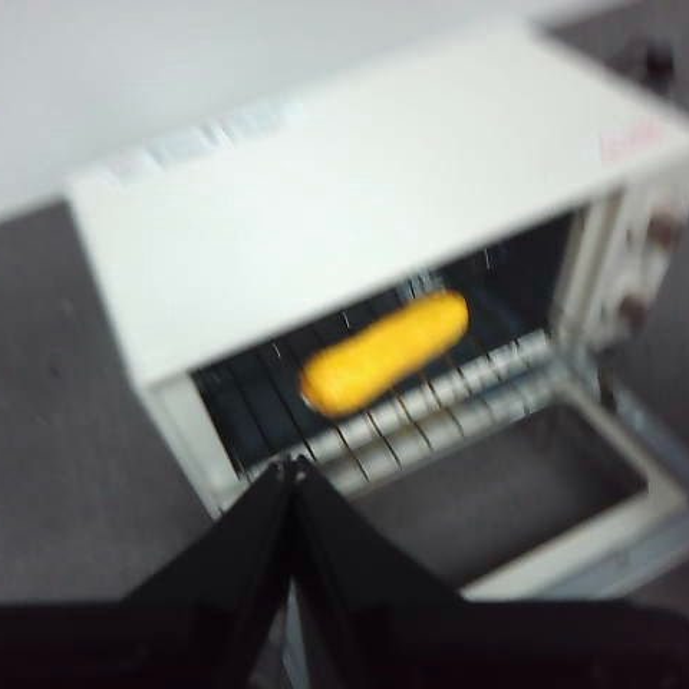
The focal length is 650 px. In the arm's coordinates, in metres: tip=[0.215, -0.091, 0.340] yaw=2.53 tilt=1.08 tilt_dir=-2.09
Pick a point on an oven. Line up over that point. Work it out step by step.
Oven: pixel (395, 171)
Where the gripper would land: below the picture
Error right in the picture ~ 0.042 m
Error up in the picture ~ 0.276 m
Picture right, in the arm's axes = (cos(yaw), sin(yaw)) = (cos(2.53), sin(2.53)) = (-0.819, 0.574)
Picture up, in the arm's axes = (-sin(yaw), cos(yaw)) = (-0.574, -0.819)
Move = error right * picture right + error up * picture up = 0.042 * (-0.819, 0.574) + 0.276 * (-0.574, -0.819) = (-0.193, -0.202) m
New position = tip + move = (0.215, -0.091) + (-0.193, -0.202) = (0.022, -0.293) m
Distance to move = sqrt((-0.193)**2 + (-0.202)**2) = 0.279 m
Lined up to begin with (within 0.02 m)? 0.279 >= 0.02, so no
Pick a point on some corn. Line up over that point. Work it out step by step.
Corn: pixel (383, 353)
Where the gripper would land: below the picture
Error right in the picture ~ 0.023 m
Error up in the picture ~ 0.211 m
Picture right, in the arm's axes = (cos(yaw), sin(yaw)) = (cos(2.53), sin(2.53)) = (-0.819, 0.574)
Picture up, in the arm's axes = (-sin(yaw), cos(yaw)) = (-0.574, -0.819)
Move = error right * picture right + error up * picture up = 0.023 * (-0.819, 0.574) + 0.211 * (-0.574, -0.819) = (-0.140, -0.160) m
New position = tip + move = (0.215, -0.091) + (-0.140, -0.160) = (0.075, -0.251) m
Distance to move = sqrt((-0.140)**2 + (-0.160)**2) = 0.213 m
Lined up to begin with (within 0.02 m)? 0.213 >= 0.02, so no
